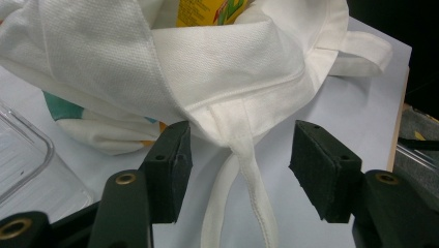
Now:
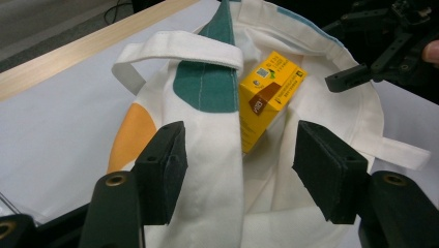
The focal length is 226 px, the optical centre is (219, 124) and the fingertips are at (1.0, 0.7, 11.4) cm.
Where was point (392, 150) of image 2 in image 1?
[355, 41]
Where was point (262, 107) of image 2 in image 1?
out of view
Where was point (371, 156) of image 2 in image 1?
[334, 51]
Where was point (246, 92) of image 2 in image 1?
out of view
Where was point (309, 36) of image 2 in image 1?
out of view
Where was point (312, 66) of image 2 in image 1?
out of view
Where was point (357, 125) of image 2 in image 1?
[323, 27]
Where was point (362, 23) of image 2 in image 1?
out of view
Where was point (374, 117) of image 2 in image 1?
[340, 16]
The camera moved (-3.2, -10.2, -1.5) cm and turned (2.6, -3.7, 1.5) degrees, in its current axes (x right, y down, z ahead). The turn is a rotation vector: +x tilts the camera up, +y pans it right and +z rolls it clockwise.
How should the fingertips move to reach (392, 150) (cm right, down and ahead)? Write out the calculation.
In image 1: (355, 41)
Lens distortion: small
Without the rotation = (355, 41) rotated by (-2.6, 3.7, -1.5) degrees = (371, 45)
Disparity in y = 45 - 150 = -105 px
Pixels from centre = 45 - 124 = -79 px
Depth = (focal length · move down - pixels from centre · move ahead) / disparity = (226 · (-10.2) - (-79) · (-1.5)) / (-105) = (-2305.2 - 118.5) / (-105) = -2423.7 / (-105) = 23.1 cm
Right of the camera ≈ 18.0 cm
Down from the camera ≈ 2.7 cm
From the fingertips = (right, down, depth) - fingertips = (18.0, 2.7, 23.1) - (1.0, 0.7, 11.4) = (17.0, 2.0, 11.7) cm
Between the fingers? no
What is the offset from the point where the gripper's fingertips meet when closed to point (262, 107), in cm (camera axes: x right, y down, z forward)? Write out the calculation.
In image 1: out of view, so can't triangulate
Depth ≈ 19.1 cm
Right of the camera = (x - centre x) · depth / focal length = (262 - 219) · 19.1 / 226 = 3.6 cm
Down from the camera = (y - centre y) · depth / focal length = (107 - 124) · 19.1 / 226 = -1.4 cm
From the fingertips = (right, down, depth) - fingertips = (3.6, -1.4, 19.1) - (1.0, 0.7, 11.4) = (2.6, -2.1, 7.7) cm
Between the fingers? no
